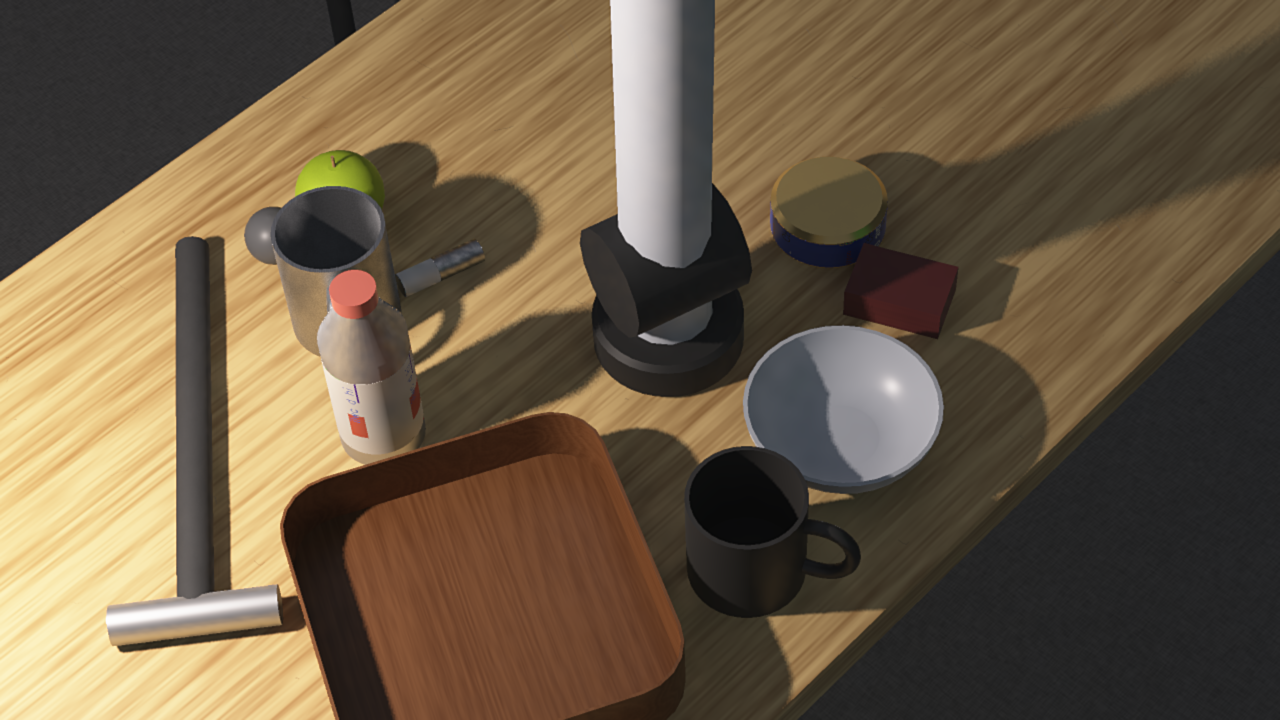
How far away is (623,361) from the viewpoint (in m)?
1.589

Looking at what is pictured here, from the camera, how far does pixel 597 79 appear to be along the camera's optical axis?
5.904ft

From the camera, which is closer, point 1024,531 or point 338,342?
point 338,342

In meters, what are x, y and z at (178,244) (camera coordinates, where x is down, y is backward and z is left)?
(-0.084, -1.681, 0.337)

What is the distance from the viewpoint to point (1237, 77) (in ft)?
5.829

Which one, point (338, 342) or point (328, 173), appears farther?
point (328, 173)

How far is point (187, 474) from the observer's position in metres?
1.552

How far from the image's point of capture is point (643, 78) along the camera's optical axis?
1379 millimetres

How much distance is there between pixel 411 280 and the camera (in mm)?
1660

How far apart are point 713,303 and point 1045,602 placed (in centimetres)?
99.6

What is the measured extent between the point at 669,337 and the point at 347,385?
0.228 metres

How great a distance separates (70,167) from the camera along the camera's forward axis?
9.584 feet

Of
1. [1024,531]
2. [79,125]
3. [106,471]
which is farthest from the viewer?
[79,125]

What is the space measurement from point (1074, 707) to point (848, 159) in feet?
3.030

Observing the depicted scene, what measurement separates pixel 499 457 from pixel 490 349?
4.18 inches

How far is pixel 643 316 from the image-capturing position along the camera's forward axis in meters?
1.531

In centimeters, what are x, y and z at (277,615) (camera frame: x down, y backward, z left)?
(16.5, -148.9, 23.4)
